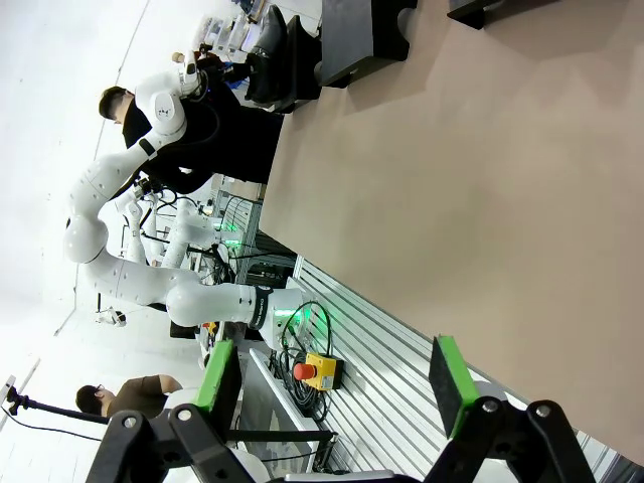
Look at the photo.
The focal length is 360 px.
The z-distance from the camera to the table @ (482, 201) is 14.0 in.
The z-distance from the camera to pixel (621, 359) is 7.5 in.
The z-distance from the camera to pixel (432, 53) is 18.5 in.
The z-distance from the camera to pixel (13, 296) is 166.0 in.
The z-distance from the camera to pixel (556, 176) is 10.7 in.
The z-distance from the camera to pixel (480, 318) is 13.0 in.
